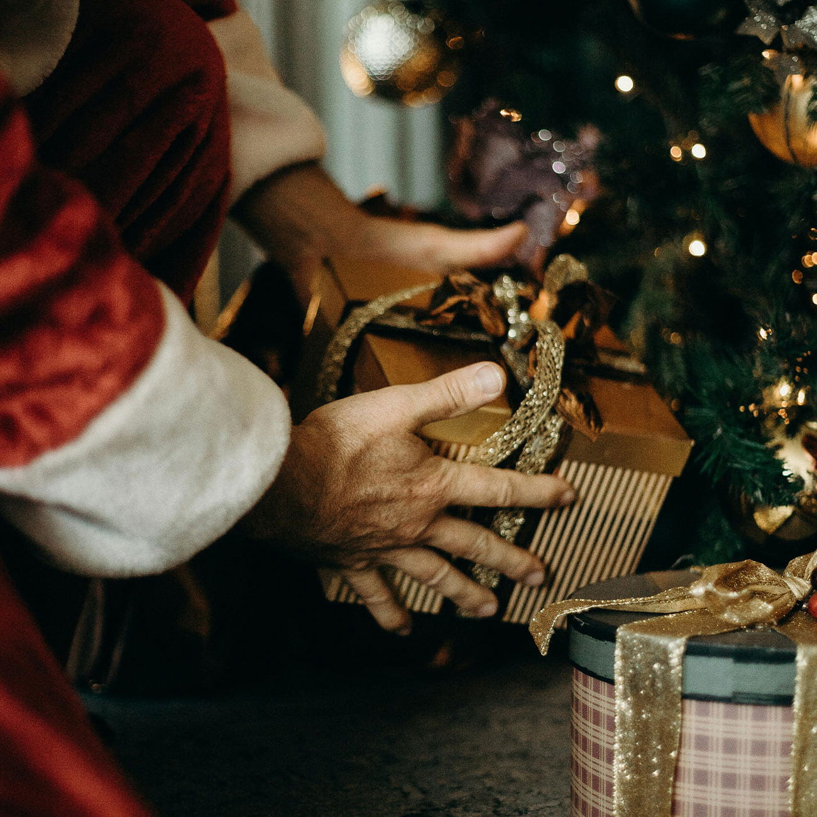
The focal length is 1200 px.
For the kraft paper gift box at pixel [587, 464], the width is 227 millimeters.
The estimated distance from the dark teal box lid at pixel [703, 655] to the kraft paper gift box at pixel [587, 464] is 200 millimeters.
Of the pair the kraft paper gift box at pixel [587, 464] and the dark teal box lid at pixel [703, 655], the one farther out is the kraft paper gift box.
